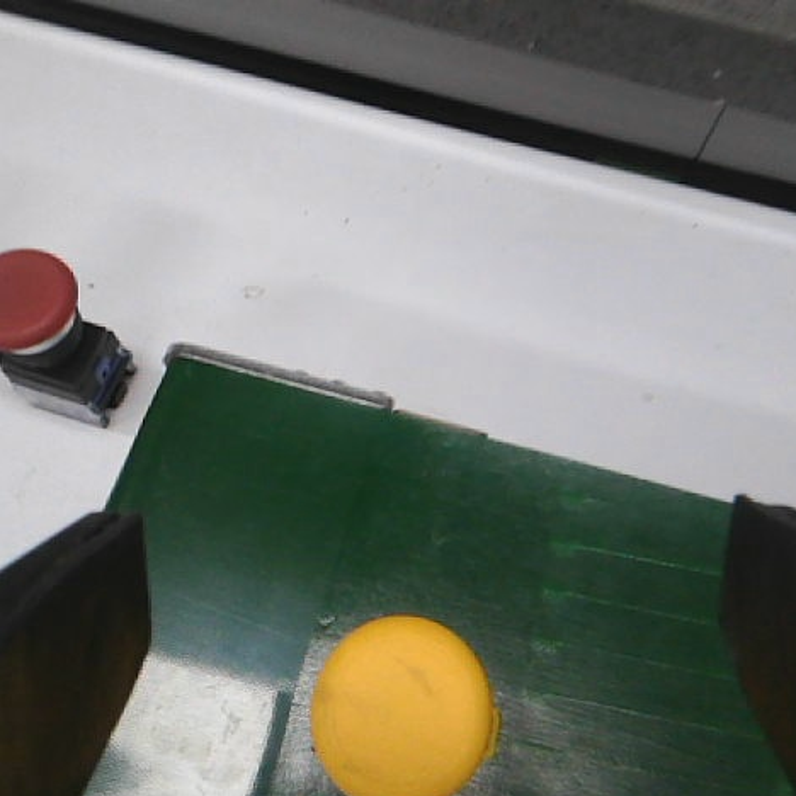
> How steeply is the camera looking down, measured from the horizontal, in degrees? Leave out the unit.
66
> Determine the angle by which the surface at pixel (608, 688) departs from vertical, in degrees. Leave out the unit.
88
